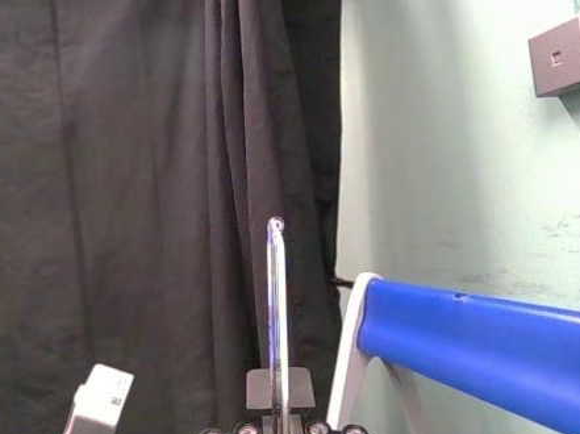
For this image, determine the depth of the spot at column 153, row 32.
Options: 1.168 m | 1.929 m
1.168 m
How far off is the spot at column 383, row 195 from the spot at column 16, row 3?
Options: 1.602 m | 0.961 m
0.961 m
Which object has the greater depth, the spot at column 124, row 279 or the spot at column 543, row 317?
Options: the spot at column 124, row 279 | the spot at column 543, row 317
the spot at column 124, row 279
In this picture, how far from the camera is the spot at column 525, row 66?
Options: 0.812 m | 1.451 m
0.812 m
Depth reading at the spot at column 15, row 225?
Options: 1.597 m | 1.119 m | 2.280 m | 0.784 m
1.119 m
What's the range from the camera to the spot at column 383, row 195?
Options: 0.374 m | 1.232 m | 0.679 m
1.232 m
